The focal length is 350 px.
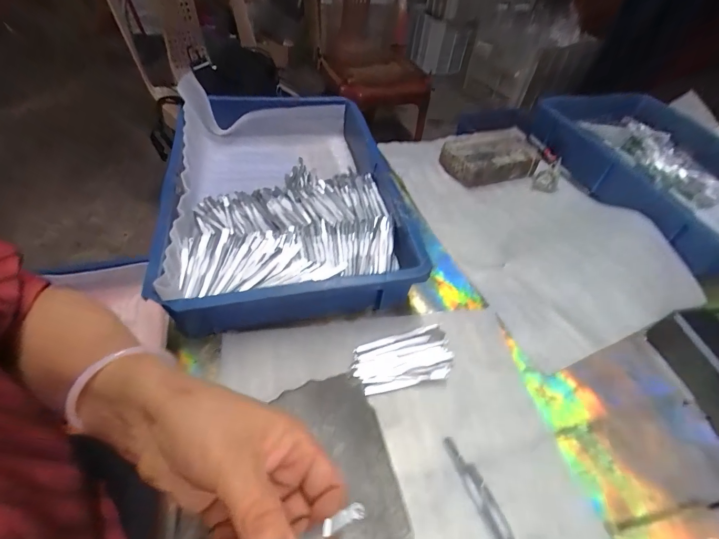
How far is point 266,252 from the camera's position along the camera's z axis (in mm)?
405

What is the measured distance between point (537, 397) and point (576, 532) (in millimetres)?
114

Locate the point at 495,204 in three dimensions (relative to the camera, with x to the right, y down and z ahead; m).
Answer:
(0.235, -0.112, 0.606)

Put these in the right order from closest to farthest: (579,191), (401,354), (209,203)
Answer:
(401,354), (209,203), (579,191)

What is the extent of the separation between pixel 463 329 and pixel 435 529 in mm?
197

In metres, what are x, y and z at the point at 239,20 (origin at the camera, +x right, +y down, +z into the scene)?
(-0.423, -0.880, 1.241)

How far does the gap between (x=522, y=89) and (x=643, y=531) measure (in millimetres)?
2304

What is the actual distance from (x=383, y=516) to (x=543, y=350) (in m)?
0.28

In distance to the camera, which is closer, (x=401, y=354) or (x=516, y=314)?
(x=401, y=354)

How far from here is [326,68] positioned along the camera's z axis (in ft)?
4.64

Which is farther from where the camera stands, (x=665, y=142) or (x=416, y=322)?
(x=665, y=142)

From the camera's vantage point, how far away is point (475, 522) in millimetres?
293

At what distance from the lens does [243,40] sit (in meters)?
1.29

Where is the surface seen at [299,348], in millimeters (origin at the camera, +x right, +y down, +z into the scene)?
(-65, 87, 385)

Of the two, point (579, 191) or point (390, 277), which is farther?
point (579, 191)

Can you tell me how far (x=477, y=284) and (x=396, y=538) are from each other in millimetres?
325

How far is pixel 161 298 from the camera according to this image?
1.075 ft

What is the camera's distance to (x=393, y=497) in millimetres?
255

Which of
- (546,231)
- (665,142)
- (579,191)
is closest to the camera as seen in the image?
(546,231)

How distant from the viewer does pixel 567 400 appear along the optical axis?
37.2 cm

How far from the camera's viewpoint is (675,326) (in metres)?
0.40

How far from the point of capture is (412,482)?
31.0 centimetres

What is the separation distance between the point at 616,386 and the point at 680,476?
8.9 centimetres
